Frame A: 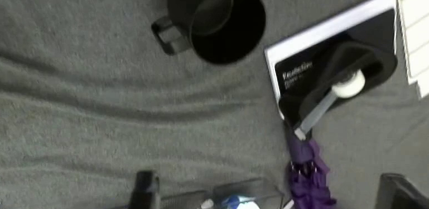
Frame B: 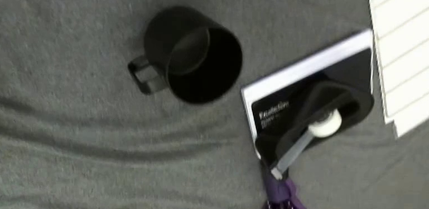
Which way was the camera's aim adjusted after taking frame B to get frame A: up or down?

down

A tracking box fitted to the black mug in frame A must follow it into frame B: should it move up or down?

down

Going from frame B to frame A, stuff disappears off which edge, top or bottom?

top

